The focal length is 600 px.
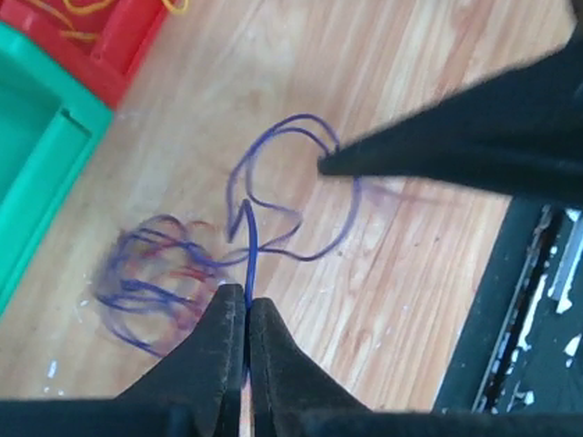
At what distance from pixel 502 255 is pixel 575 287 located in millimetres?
53

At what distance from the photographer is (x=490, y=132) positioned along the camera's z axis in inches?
5.20

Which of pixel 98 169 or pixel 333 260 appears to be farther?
pixel 333 260

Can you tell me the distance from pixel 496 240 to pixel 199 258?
18.5 centimetres

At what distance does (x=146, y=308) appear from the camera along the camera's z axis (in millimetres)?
321

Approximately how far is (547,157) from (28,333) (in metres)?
0.26

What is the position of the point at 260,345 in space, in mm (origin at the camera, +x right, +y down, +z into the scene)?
(-5, 22, 104)

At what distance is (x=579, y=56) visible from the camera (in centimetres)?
11.7

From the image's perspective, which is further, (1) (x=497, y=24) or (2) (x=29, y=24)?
(1) (x=497, y=24)

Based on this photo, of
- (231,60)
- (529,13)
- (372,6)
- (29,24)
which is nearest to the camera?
(29,24)

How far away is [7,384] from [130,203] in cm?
11.4

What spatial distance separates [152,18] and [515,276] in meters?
0.27

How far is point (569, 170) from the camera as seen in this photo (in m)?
0.15

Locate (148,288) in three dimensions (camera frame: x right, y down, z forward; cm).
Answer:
(-7.8, 3.8, 32.2)

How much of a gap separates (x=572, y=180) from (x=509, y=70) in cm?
4.8

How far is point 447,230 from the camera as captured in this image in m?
0.37

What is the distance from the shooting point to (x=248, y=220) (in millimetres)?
338

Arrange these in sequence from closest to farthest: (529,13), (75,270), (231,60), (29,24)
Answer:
(29,24)
(75,270)
(231,60)
(529,13)

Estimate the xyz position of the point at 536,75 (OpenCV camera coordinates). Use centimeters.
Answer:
(4.9, -2.9, 12.4)

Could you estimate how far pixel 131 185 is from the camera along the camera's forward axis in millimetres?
322

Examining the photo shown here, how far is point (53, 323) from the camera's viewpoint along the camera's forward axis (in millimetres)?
308

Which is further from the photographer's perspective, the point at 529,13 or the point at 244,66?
the point at 529,13

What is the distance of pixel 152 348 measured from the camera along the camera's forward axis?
32.0cm
